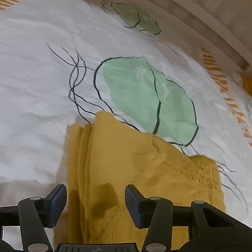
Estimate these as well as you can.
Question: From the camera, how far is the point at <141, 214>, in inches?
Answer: 3.9 inches

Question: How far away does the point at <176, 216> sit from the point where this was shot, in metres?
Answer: 0.090 metres

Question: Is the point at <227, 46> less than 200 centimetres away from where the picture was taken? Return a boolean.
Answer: true

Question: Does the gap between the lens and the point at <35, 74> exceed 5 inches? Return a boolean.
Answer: true

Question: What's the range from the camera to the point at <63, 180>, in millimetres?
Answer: 184 millimetres

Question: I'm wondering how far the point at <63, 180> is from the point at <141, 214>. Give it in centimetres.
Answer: 11.0 centimetres

